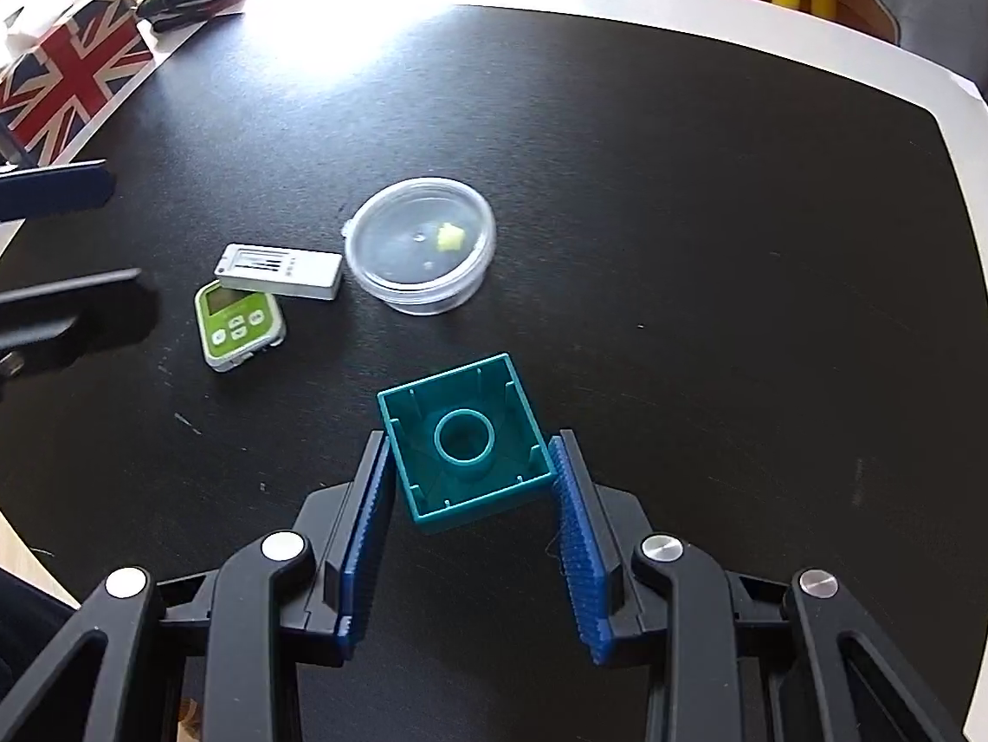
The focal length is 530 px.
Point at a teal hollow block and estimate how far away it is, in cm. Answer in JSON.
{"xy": [470, 452], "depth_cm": 11.7}
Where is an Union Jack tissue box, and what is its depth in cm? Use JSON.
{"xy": [57, 88], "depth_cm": 32.8}
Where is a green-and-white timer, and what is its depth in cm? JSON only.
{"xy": [240, 323], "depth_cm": 21.8}
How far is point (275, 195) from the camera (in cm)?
27.0
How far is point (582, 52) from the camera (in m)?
0.30
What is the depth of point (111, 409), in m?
0.21
